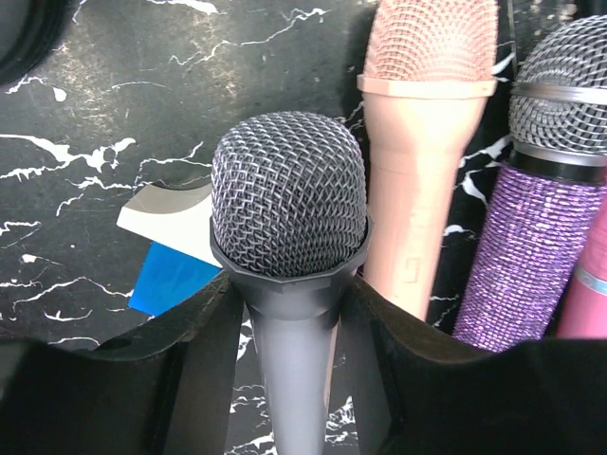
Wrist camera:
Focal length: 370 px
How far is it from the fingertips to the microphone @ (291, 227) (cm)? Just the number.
4.8
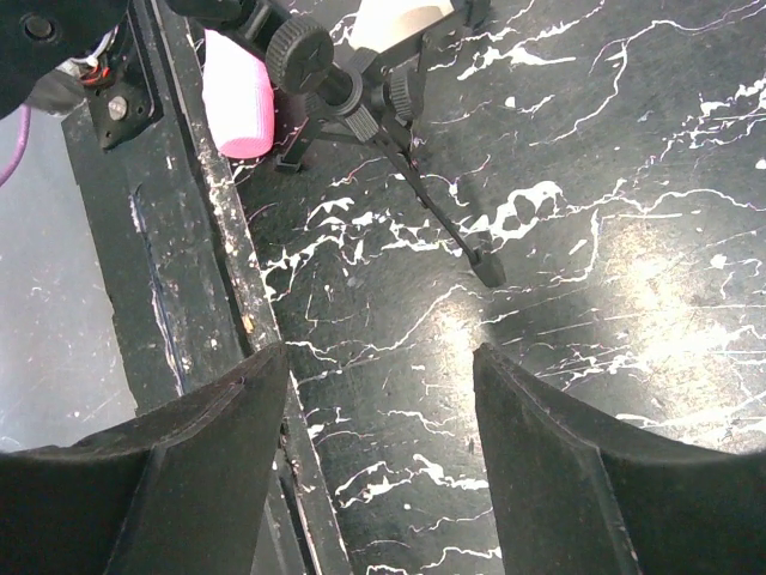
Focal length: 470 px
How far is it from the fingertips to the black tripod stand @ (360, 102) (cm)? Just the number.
10.7
